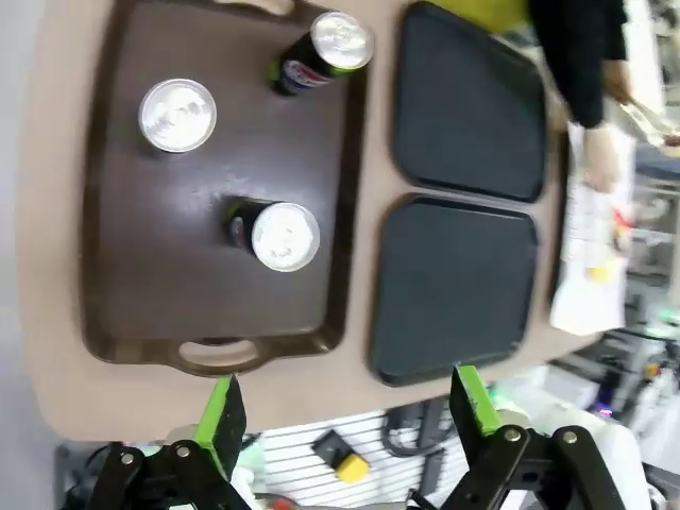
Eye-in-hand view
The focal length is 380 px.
The surface at 480,102 is at a depth of 0.506m.
distance from the surface at 480,102 to the surface at 91,364 is roughly 0.606m
The camera is separated from the surface at 613,392 by 2.049m.
From the lens, the surface at 274,191 is about 0.390m away.
The depth of the surface at 91,364 is 0.332m.
